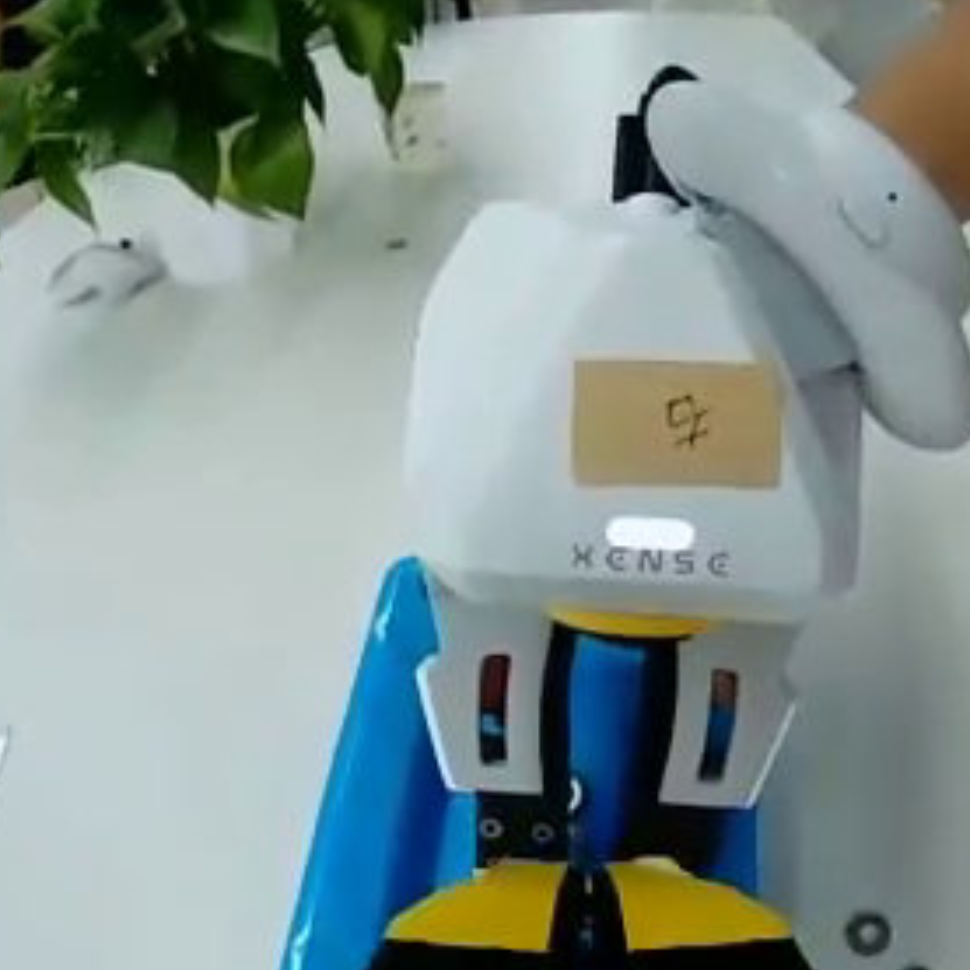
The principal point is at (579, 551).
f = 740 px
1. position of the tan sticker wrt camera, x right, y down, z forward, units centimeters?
(0.9, -1.4, 8.9)
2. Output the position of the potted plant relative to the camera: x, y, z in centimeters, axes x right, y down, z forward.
(-24.4, -27.7, 32.9)
